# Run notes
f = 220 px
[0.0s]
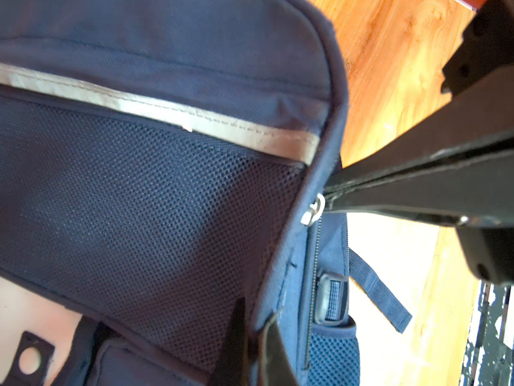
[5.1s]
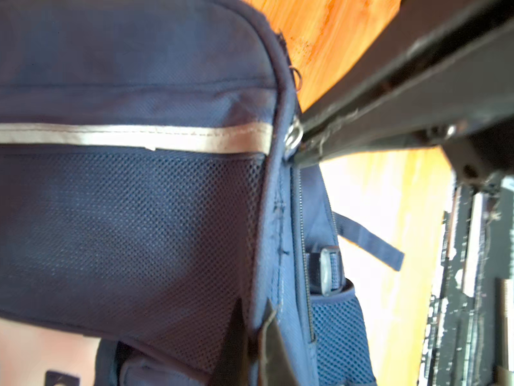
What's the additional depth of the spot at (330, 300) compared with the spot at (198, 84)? 8 centimeters
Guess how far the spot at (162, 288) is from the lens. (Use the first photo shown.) 10 centimeters
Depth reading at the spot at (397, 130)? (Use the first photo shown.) 31 centimeters
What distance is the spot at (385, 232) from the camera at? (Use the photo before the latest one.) 28 centimeters
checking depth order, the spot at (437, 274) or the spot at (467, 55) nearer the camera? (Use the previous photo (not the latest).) the spot at (467, 55)
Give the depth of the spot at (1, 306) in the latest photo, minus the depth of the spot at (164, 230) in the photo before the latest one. 2 centimeters
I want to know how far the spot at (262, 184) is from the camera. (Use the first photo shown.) 8 centimeters
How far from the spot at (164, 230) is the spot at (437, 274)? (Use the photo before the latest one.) 34 centimeters
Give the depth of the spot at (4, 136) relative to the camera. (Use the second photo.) 9 centimeters
